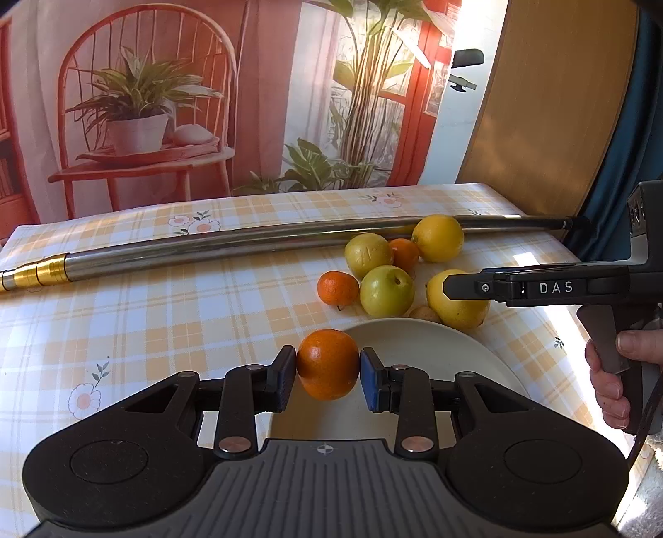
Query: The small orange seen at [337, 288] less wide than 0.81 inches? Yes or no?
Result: No
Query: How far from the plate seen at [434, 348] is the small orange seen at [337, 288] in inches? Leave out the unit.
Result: 3.7
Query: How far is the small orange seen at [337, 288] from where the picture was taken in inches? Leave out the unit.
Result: 10.2
